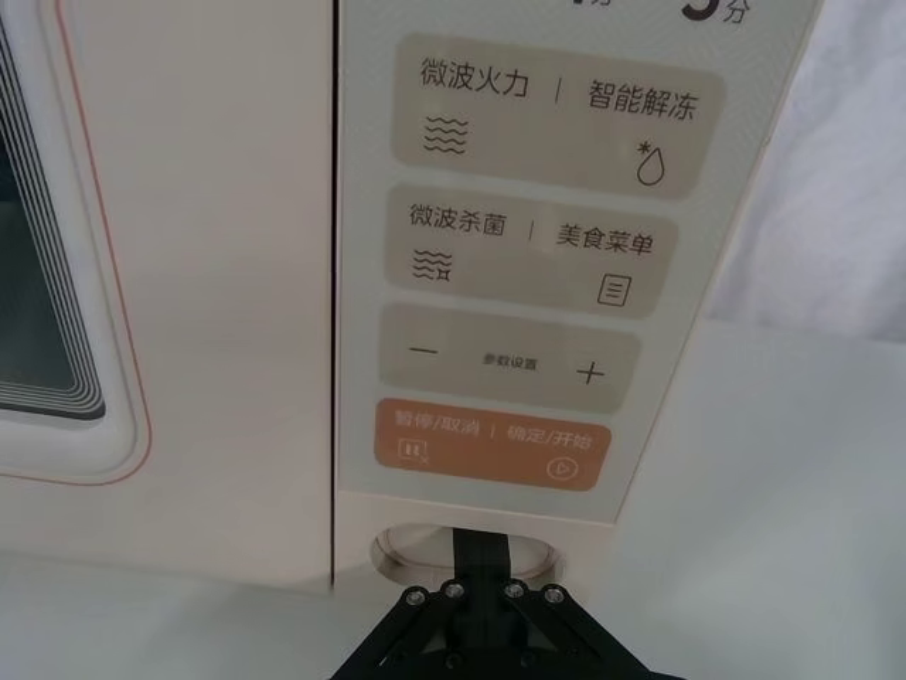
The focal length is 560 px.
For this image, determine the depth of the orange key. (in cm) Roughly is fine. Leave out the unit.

14

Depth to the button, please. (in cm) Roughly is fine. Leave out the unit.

16

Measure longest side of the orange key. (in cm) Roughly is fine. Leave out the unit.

6

